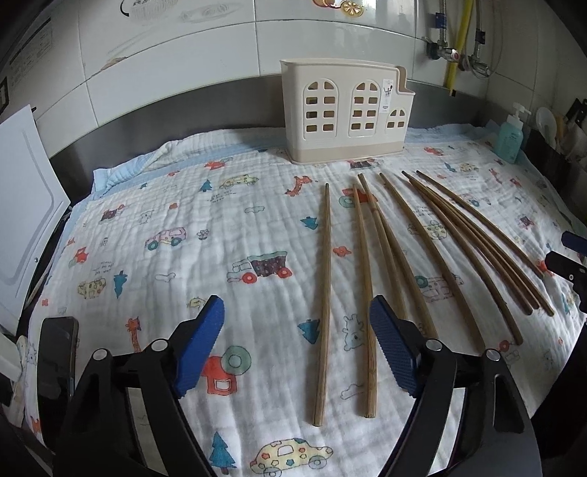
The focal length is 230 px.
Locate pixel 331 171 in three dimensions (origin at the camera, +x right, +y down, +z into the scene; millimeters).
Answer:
(50, -88, 288)

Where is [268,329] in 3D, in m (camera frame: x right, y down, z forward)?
(-0.018, 0.064, 0.153)

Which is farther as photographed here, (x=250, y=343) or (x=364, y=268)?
(x=364, y=268)

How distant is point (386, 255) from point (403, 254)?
0.017 metres

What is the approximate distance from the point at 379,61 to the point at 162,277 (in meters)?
0.509

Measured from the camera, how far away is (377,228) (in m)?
0.208

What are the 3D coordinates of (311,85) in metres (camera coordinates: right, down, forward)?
(0.020, -0.178, 0.223)

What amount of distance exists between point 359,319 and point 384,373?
0.046 meters

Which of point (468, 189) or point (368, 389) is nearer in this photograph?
point (368, 389)

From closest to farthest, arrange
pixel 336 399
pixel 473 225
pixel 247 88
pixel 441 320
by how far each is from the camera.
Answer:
pixel 336 399 → pixel 441 320 → pixel 473 225 → pixel 247 88

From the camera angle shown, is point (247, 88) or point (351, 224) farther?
point (247, 88)

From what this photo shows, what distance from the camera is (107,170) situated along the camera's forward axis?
31.3cm

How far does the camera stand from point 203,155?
33.4cm

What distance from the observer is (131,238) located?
0.221 meters

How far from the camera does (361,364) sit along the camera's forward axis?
0.131 meters

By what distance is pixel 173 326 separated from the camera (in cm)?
15.2

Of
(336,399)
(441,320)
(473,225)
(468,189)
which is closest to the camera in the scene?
(336,399)

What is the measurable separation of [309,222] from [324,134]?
0.441 ft

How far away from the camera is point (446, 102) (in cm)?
38.9

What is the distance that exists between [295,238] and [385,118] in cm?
22.0

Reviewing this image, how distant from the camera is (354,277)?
17.9 centimetres

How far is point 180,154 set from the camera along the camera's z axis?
32.8cm

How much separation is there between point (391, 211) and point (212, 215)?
0.194m
